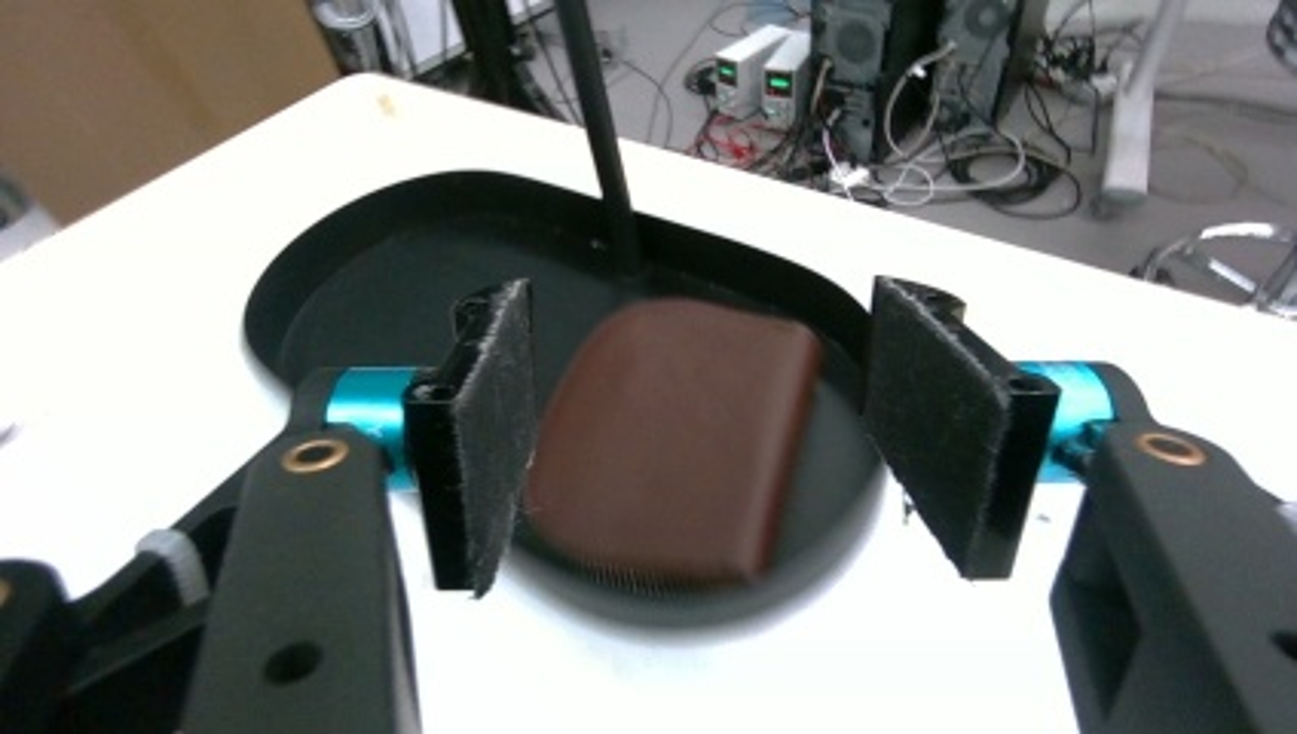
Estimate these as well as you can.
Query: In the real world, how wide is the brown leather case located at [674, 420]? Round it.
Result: Roughly 9 cm
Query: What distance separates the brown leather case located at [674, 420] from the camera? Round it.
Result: Roughly 22 cm
